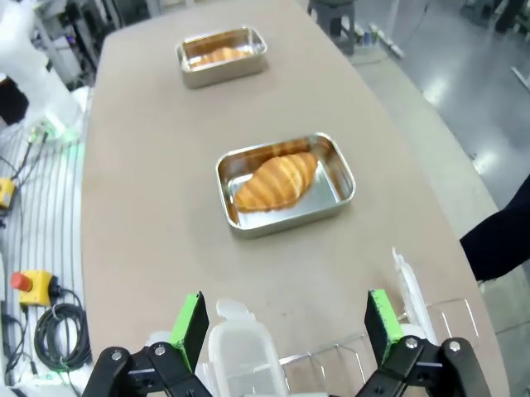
The croissant at [284, 177] is roughly 0.075m across.
At full length, the croissant at [284, 177] measures close to 0.114m.
